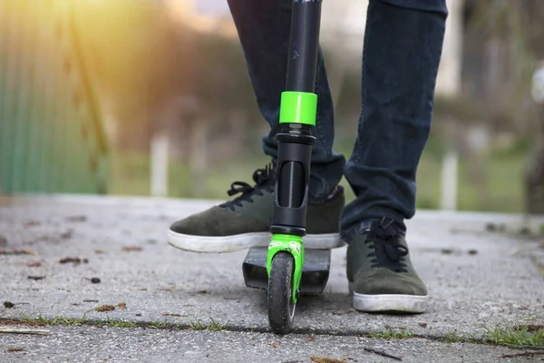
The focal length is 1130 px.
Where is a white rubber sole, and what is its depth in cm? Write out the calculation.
Location: (246, 242)
Endpoints: (168, 242), (344, 242)
Apparent size = 344 - 168 = 176 px
True size ≈ 27.5 cm
Depth = focal length × true size / apparent size = 1130 × 27.5 / 176 = 176.6 cm
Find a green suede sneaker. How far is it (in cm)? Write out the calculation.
Location: (255, 220)
Endpoints: (170, 230), (340, 211)
Apparent size = √((340 - 170)² + (230 - 211)²) = 171 px
True size ≈ 27.0 cm
Depth = focal length × true size / apparent size = 1130 × 27.0 / 171 = 178.4 cm
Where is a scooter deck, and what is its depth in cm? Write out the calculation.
Location: (308, 270)
Endpoints: (242, 268), (328, 271)
Apparent size = √((328 - 242)² + (271 - 268)²) = 86 px
True size ≈ 12.3 cm
Depth = focal length × true size / apparent size = 1130 × 12.3 / 86 = 161.6 cm
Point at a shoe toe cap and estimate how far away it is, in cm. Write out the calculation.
Location: (389, 283)
Endpoints: (355, 280), (424, 286)
Apparent size = √((424 - 355)² + (286 - 280)²) = 69 px
True size ≈ 10.0 cm
Depth = focal length × true size / apparent size = 1130 × 10.0 / 69 = 163.8 cm
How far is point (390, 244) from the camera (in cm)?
171.7
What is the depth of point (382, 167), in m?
1.743
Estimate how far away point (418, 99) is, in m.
1.740
